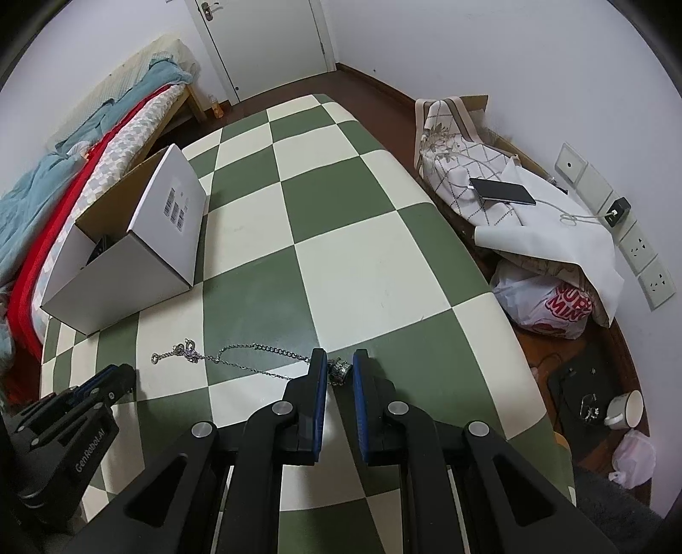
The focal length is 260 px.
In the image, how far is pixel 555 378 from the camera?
41.6cm

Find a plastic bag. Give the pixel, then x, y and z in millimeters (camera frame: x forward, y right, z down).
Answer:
[550,307], at (387, 408, 35)

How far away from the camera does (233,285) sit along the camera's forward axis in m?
0.167

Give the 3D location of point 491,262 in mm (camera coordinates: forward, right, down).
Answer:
(587, 387, -69)

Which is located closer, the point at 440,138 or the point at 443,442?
the point at 443,442

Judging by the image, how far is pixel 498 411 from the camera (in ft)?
0.334

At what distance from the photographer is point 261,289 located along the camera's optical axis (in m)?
0.161

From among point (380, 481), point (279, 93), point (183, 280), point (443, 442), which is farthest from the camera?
point (279, 93)

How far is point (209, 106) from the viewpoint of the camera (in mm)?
1547

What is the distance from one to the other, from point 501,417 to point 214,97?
2371 millimetres

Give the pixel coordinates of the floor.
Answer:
(602, 446)

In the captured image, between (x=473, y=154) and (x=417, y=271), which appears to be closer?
(x=417, y=271)

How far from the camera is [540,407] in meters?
0.097

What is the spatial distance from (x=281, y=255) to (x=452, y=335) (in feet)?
0.381

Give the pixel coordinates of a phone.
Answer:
(503, 192)

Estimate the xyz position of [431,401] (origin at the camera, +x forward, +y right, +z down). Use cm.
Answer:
(11.3, 4.4, 5.4)

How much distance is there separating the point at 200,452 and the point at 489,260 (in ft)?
2.268

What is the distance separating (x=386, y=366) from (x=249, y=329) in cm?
8.1

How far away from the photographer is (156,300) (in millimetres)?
171

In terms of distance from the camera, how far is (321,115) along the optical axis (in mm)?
271
